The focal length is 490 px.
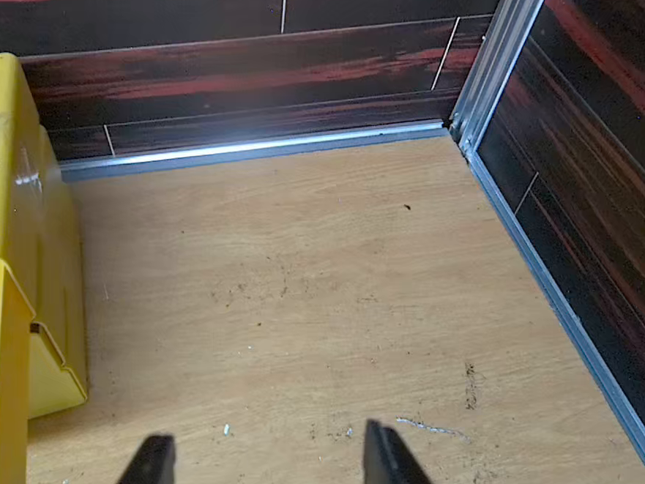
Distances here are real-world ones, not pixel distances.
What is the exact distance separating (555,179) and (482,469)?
316mm

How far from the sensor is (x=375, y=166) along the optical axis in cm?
66.3

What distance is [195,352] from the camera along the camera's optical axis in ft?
1.610

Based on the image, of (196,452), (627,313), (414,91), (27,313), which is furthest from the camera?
(414,91)

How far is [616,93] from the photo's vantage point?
509 millimetres

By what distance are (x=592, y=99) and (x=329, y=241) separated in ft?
1.006

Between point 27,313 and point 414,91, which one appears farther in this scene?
point 414,91

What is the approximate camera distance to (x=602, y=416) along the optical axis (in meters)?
0.517

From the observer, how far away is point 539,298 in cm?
58.2

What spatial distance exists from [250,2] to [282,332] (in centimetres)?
33.2

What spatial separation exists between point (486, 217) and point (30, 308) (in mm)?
514

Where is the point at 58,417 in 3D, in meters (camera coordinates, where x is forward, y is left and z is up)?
(0.439, 0.241, -0.147)

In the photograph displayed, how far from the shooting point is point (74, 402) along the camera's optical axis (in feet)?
1.425

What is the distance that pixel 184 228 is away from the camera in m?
0.570

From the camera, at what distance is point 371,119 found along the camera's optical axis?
0.713 m

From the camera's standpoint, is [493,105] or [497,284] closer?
[497,284]

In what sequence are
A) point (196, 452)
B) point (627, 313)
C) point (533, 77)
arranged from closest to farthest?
point (196, 452) < point (627, 313) < point (533, 77)

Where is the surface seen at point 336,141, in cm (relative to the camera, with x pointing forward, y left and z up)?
(69.4, -1.7, 13.5)

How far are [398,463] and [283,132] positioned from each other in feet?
2.050

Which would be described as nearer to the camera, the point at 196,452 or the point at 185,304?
the point at 196,452

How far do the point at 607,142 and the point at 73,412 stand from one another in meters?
0.573

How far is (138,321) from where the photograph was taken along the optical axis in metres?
0.499

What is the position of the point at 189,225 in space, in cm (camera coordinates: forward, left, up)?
(57.3, 15.9, 1.9)
